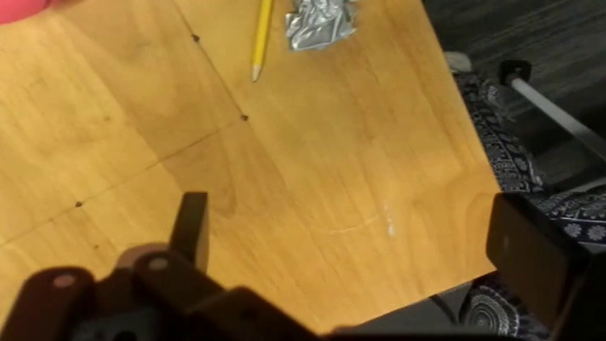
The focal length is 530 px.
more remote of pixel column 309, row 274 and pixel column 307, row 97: pixel column 309, row 274
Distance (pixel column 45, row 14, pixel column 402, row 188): 29 centimetres
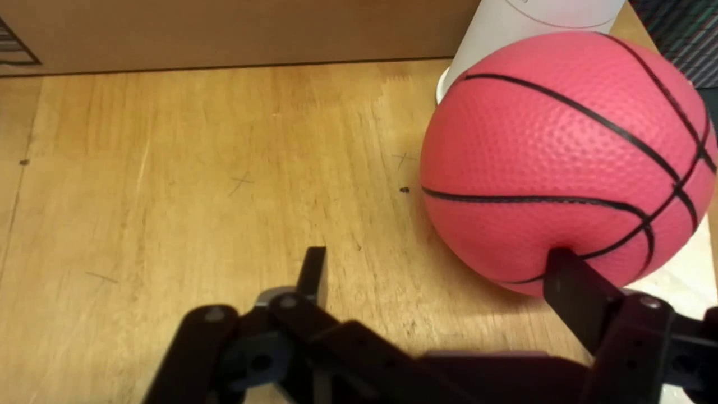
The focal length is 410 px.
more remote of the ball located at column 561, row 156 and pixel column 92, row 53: pixel column 92, row 53
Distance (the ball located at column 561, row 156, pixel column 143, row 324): 21 centimetres
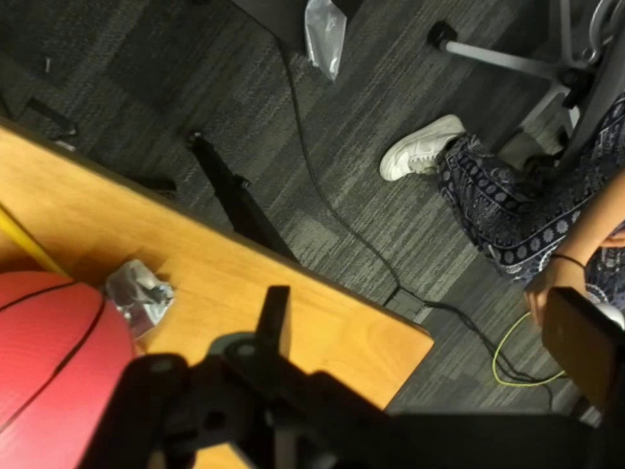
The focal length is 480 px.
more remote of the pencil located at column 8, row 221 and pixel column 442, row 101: pixel column 442, row 101
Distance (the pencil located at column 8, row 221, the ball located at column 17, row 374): 10 centimetres
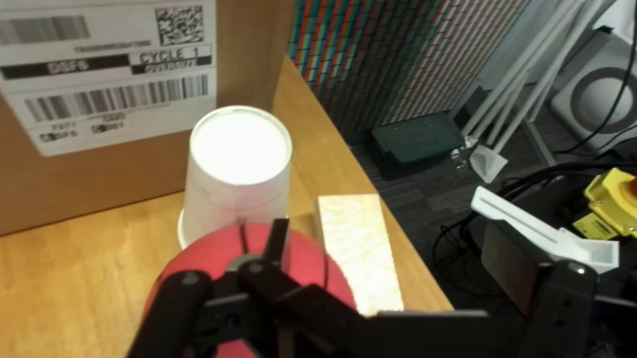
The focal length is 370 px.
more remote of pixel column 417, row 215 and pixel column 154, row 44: pixel column 417, row 215
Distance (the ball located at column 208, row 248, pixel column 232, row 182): 5 centimetres
